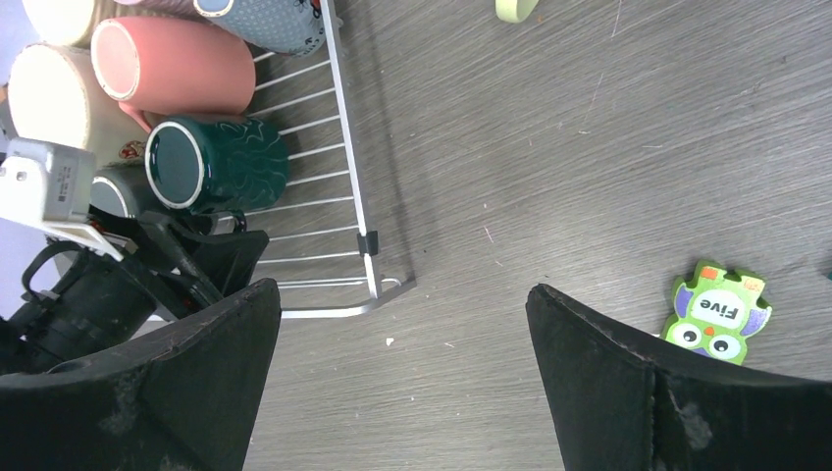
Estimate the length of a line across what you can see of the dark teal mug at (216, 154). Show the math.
Physical size ≈ 8.2 cm
Endpoints: (214, 213), (218, 117)
Size in the image = √((218 - 214)² + (213 - 117)²) = 96 px
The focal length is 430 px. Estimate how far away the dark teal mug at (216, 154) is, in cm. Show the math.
Distance = focal length × physical size / size in the image = 430 × 8.2 / 96 = 36.7 cm
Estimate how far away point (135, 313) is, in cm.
27.8
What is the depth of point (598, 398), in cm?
9.5
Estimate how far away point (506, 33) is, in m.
0.332
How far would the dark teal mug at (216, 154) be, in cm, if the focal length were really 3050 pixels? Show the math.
Distance = focal length × physical size / size in the image = 3050 × 8.2 / 96 = 260.5 cm
